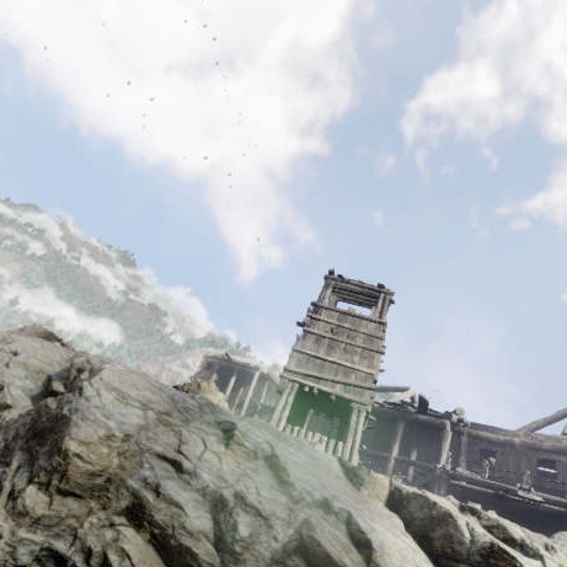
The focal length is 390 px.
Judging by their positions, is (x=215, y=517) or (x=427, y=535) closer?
(x=215, y=517)

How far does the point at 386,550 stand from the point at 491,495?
14.3m

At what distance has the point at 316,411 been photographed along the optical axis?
18.2 meters

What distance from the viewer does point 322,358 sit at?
1663cm

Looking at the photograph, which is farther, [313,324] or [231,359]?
[231,359]

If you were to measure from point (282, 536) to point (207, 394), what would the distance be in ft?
29.7

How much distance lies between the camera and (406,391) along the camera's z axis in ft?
90.8

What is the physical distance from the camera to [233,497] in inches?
262

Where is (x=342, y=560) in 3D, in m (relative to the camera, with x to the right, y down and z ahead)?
(0.94, 4.57, 6.36)

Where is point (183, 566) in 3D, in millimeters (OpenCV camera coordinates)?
(-1543, 4375, 5805)

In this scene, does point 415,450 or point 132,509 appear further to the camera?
point 415,450

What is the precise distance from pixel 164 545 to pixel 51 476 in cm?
209

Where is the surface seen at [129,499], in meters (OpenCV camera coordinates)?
(-2.58, 3.65, 6.29)

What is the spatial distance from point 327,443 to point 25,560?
11.0 m

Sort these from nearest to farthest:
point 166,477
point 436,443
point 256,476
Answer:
1. point 166,477
2. point 256,476
3. point 436,443

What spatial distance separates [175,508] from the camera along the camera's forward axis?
6.18 meters

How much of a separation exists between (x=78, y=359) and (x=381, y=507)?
8239mm

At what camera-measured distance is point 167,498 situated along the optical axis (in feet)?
20.5

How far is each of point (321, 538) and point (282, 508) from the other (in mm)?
789

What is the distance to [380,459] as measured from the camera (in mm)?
22149

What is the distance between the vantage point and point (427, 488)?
1962 cm

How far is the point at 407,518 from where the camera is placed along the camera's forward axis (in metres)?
8.76

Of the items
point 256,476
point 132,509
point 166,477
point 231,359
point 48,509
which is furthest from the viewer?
point 231,359
